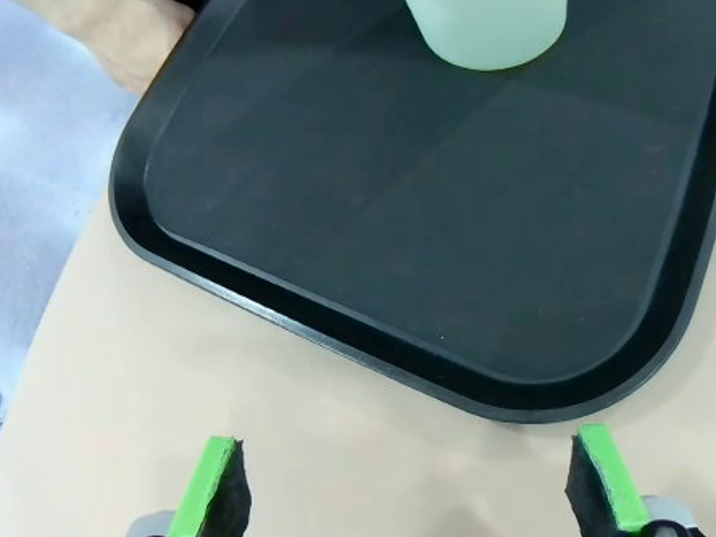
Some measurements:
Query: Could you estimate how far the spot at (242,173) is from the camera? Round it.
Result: approx. 10 inches
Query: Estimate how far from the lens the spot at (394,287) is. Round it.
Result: approx. 8 inches
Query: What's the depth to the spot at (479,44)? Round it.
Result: approx. 8 inches
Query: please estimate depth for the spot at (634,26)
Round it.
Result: approx. 8 inches
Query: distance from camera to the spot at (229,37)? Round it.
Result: approx. 11 inches
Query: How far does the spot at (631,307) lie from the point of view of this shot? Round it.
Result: approx. 7 inches
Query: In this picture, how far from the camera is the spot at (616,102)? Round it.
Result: approx. 8 inches
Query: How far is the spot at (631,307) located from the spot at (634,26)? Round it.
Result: approx. 5 inches
